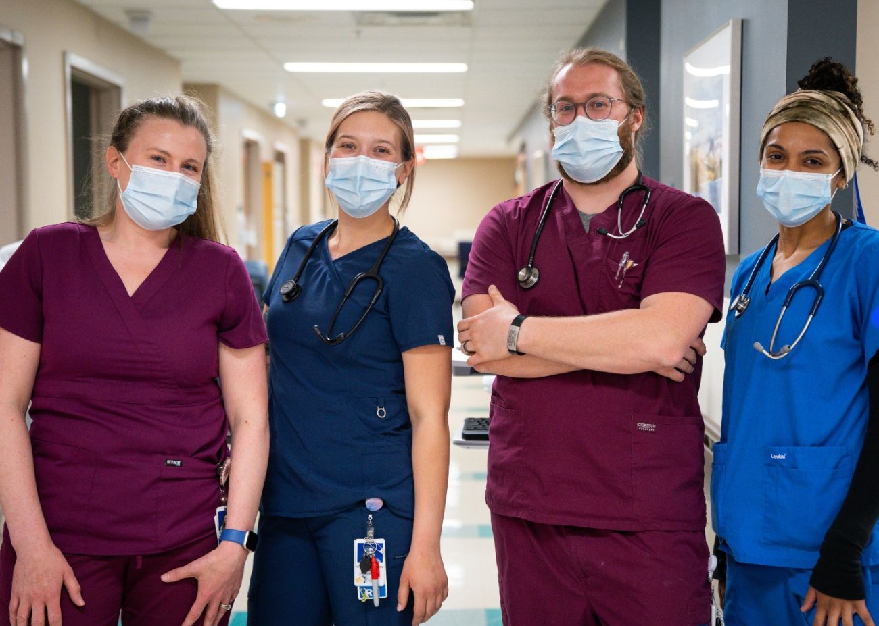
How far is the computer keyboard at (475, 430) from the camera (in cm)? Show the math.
Endpoints: (461, 429), (489, 429)
True span ≈ 7.5 cm
Apparent span = 489 − 461 = 28 px
Focal length ≈ 830 px
Distance from the camera = focal length × true span / apparent span = 830 × 7.5 / 28 = 222.3 cm
